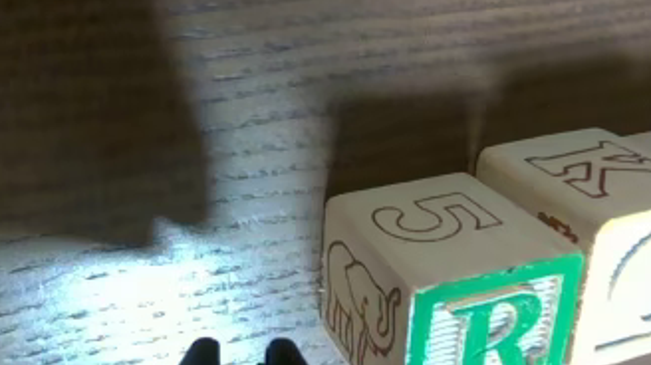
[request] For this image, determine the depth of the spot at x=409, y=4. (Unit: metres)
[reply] 0.11 metres
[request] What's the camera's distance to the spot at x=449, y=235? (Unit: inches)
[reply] 4 inches
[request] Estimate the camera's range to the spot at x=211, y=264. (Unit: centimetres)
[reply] 11 centimetres
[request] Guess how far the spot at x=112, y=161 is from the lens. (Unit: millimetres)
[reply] 97 millimetres
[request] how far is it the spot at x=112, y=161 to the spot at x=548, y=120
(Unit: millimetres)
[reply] 83 millimetres
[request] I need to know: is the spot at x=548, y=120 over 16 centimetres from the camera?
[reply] no
